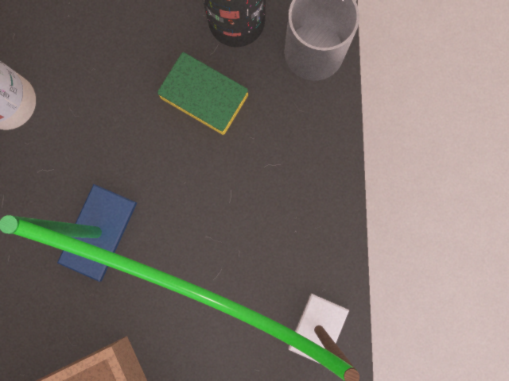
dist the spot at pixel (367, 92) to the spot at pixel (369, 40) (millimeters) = 162
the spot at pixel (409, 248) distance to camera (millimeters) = 1630
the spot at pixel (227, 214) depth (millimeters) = 725
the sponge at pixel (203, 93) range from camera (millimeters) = 715
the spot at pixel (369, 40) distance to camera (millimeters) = 1693
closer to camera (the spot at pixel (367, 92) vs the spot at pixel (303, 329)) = spot at pixel (303, 329)
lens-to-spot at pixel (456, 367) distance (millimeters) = 1595
